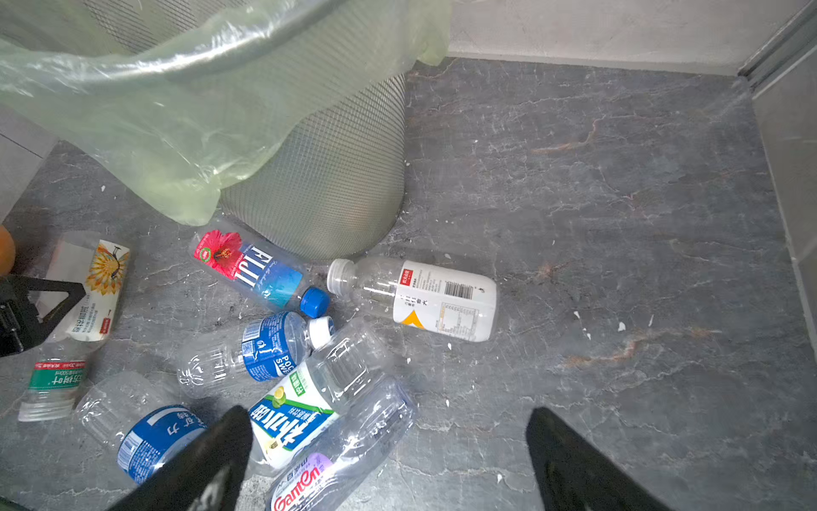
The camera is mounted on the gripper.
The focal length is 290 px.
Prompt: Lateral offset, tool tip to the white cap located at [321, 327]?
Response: 8.2 cm to the left

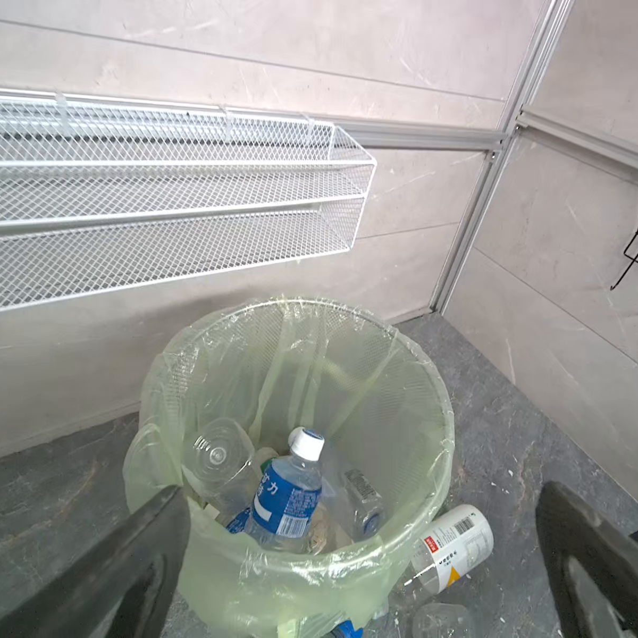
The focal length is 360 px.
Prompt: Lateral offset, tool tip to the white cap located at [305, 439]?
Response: 6.2 cm to the left

